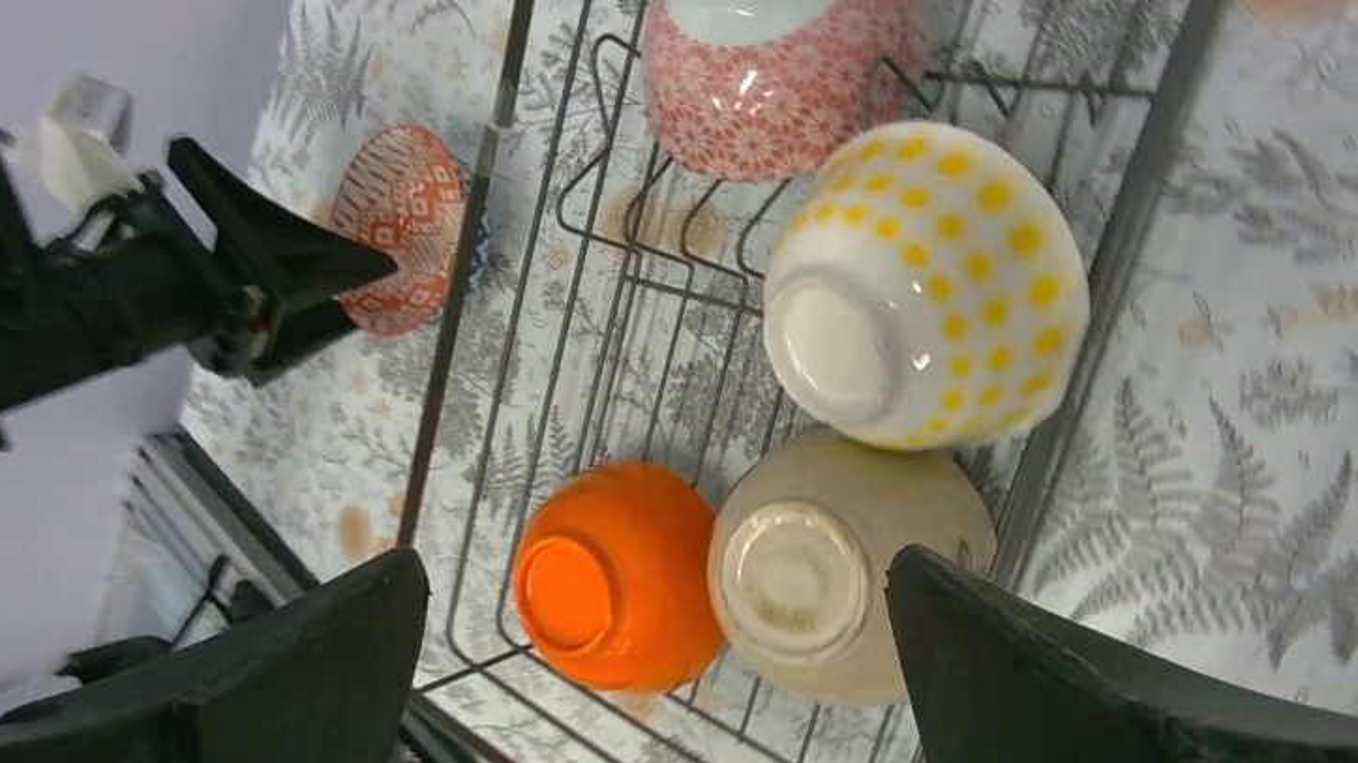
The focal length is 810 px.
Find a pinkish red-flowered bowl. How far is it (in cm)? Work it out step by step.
Position in the image: (760, 64)
Edges: (646, 89), (905, 89)
Apparent span = 905 − 646 = 259 px
Actual span ≈ 9.7 cm
Distance from the camera = focal length × actual span ÷ apparent span = 810 × 9.7 ÷ 259 = 30.3 cm
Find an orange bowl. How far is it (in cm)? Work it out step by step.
Position in the image: (610, 561)
Edges: (607, 464), (623, 688)
Apparent span = √((623 − 607)² + (688 − 464)²) = 225 px
Actual span ≈ 10.3 cm
Distance from the camera = focal length × actual span ÷ apparent span = 810 × 10.3 ÷ 225 = 37.1 cm
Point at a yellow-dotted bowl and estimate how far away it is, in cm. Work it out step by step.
Position in the image: (925, 285)
Edges: (861, 440), (1004, 153)
Apparent span = √((1004 − 861)² + (440 − 153)²) = 321 px
Actual span ≈ 9.9 cm
Distance from the camera = focal length × actual span ÷ apparent span = 810 × 9.9 ÷ 321 = 25.0 cm
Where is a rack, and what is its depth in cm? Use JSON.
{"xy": [627, 366], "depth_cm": 44.0}
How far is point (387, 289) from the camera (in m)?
0.47
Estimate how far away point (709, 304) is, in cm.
40.9
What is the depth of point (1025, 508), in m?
0.33
